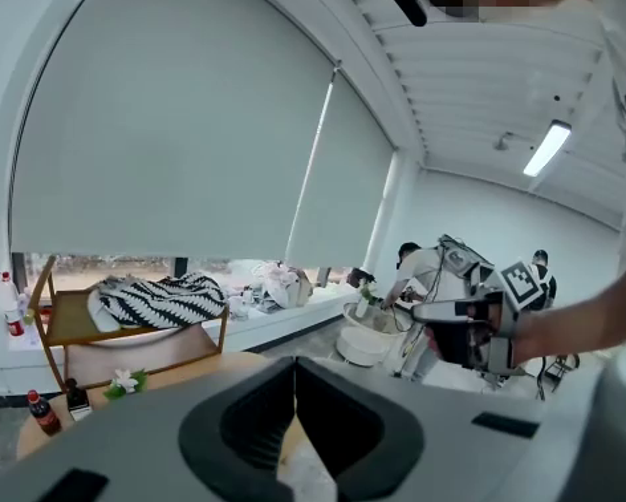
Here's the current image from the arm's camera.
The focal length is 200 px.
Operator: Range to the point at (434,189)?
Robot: roughly 347.6cm
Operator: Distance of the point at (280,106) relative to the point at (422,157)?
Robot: roughly 313.0cm
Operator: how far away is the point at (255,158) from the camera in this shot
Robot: roughly 123.2cm
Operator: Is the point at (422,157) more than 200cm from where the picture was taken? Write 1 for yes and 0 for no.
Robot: 1
